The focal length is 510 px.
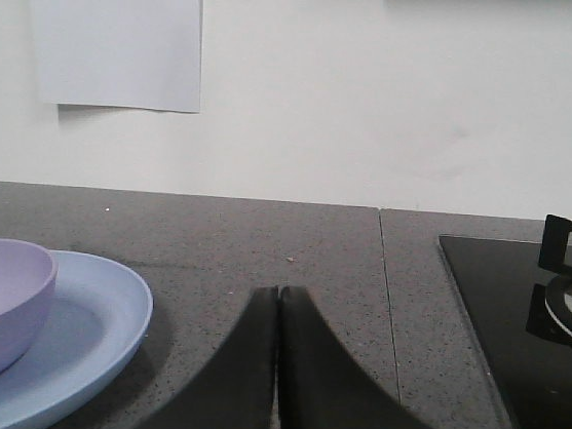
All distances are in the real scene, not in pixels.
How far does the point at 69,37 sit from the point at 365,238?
1.490 feet

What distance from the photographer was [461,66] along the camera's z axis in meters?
0.623

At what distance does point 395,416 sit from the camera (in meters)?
0.070

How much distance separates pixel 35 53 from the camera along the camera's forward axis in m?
0.657

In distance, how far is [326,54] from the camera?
2.083 feet

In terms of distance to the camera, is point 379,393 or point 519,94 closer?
point 379,393

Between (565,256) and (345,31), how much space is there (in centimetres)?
35.8

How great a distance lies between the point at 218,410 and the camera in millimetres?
70

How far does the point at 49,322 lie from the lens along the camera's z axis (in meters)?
0.362

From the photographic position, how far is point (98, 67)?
2.162 feet

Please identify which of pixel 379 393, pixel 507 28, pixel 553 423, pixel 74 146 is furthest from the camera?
pixel 74 146

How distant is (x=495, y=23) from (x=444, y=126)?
0.437ft

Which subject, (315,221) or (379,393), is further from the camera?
(315,221)

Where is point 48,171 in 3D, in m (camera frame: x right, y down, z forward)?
(-0.338, -0.061, 0.725)

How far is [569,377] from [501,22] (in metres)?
0.439

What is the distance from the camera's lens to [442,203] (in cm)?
67.5

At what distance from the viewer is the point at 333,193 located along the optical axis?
688 millimetres

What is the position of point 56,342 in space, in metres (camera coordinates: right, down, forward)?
(-0.151, 0.084, 0.339)

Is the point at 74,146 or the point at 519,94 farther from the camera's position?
the point at 74,146

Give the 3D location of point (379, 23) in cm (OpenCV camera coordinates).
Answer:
(11.4, -23.5, 61.8)

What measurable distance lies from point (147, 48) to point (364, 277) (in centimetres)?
41.1

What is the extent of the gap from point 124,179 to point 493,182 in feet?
1.634

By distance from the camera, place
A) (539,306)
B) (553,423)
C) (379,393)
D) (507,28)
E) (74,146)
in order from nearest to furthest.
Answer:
(379,393)
(553,423)
(539,306)
(507,28)
(74,146)
